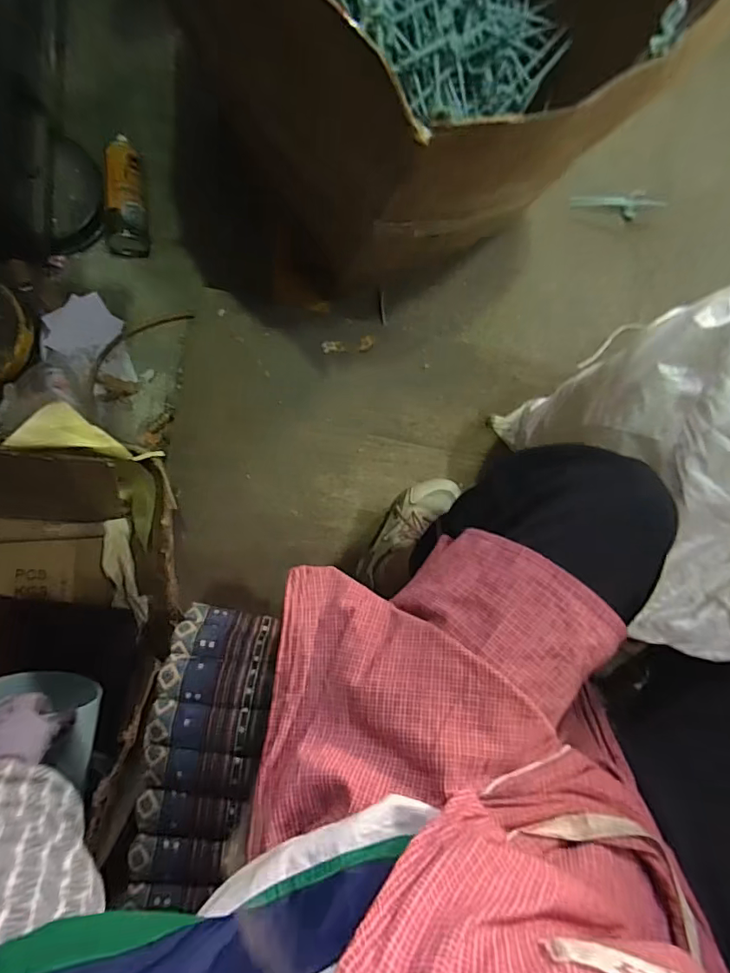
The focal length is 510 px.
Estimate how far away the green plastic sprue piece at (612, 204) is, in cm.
100.1
